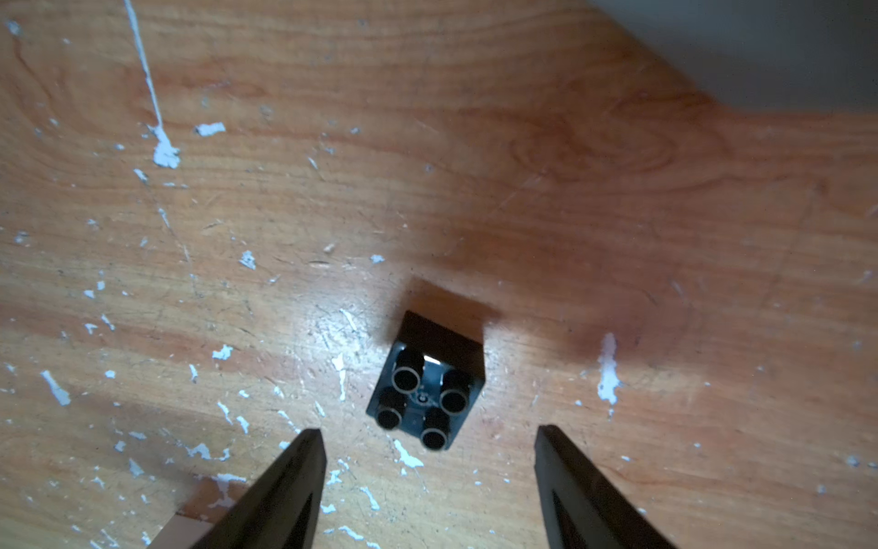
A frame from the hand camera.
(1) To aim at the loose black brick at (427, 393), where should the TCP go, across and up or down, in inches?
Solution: left by 0.1, up by 0.3
